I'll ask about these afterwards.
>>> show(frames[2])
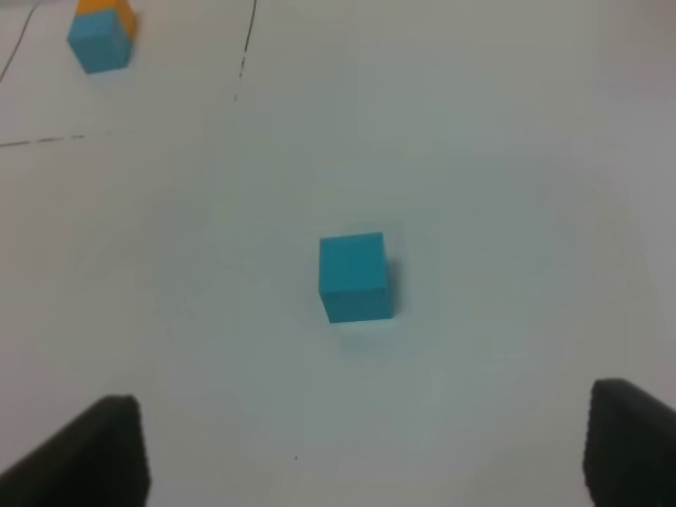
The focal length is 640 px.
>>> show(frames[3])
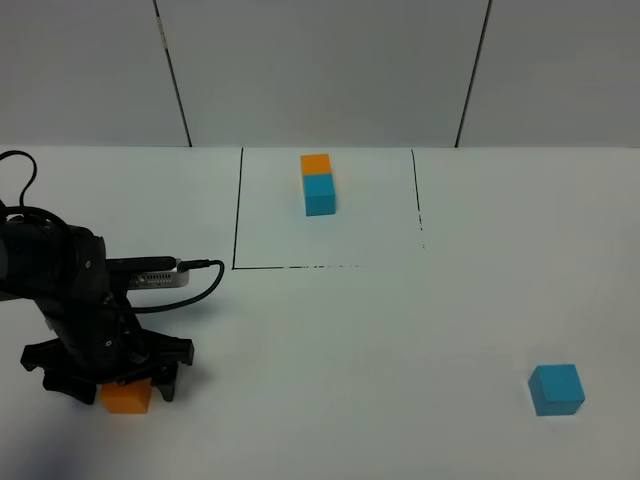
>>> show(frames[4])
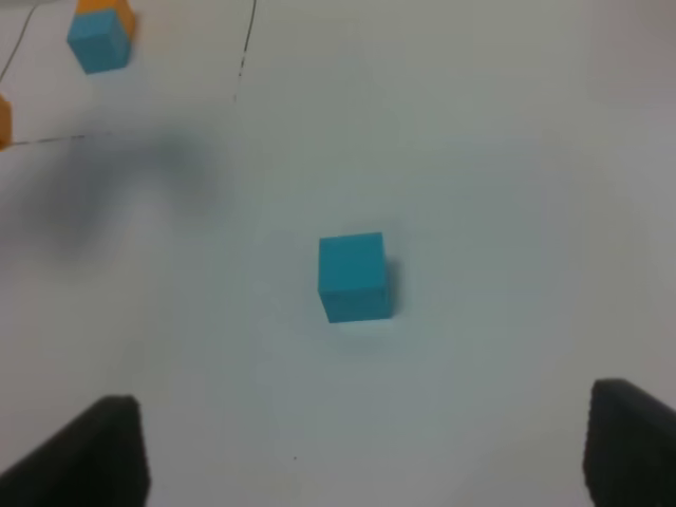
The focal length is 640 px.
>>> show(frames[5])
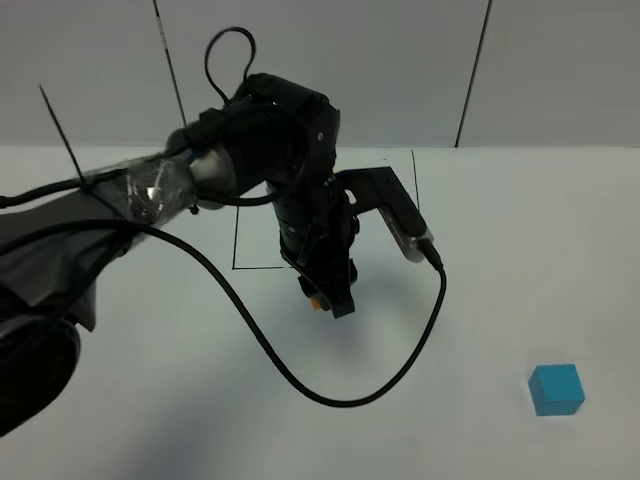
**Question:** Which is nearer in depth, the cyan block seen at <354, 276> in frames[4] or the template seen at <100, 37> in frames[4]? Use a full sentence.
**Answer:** Comparing how far the cyan block seen at <354, 276> in frames[4] and the template seen at <100, 37> in frames[4] are from the camera, the nearer is the cyan block.

